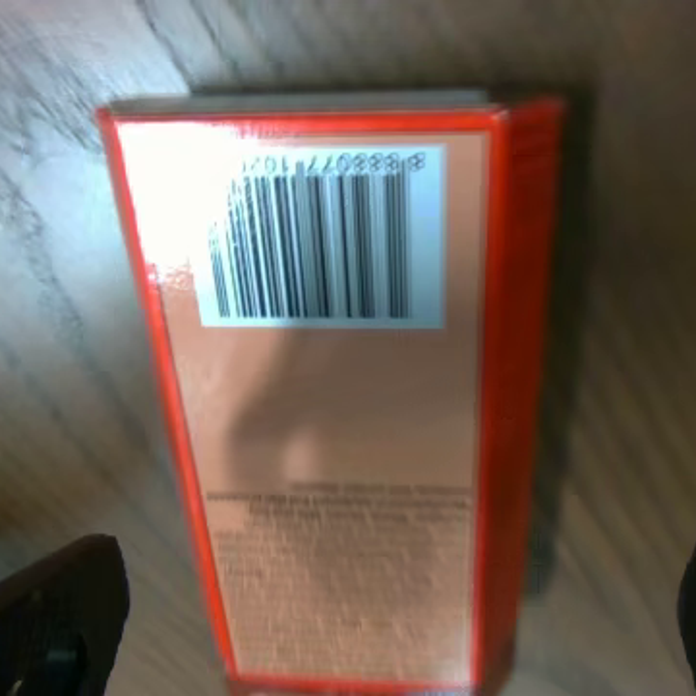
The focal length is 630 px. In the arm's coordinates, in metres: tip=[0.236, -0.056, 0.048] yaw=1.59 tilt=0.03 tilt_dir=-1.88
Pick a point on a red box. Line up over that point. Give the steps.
Red box: pixel (339, 219)
Where the gripper would land: (396, 483)
Offset right in the picture: about -0.008 m
Offset up in the picture: about 0.048 m
Picture right, in the arm's axes = (cos(yaw), sin(yaw)) = (cos(1.59), sin(1.59)) = (-0.019, 1.000)
Picture up, in the arm's axes = (-sin(yaw), cos(yaw)) = (-1.000, -0.019)
Move = offset right * picture right + offset up * picture up = -0.008 * (-0.019, 1.000) + 0.048 * (-1.000, -0.019) = (-0.048, -0.009) m
Goal = tip + move = (0.236, -0.056) + (-0.048, -0.009) = (0.188, -0.065) m
Distance to move = sqrt((-0.048)^2 + (-0.009)^2) = 0.049 m
Lined up before moving (within 0.02 m)? 0.049 >= 0.02, so no
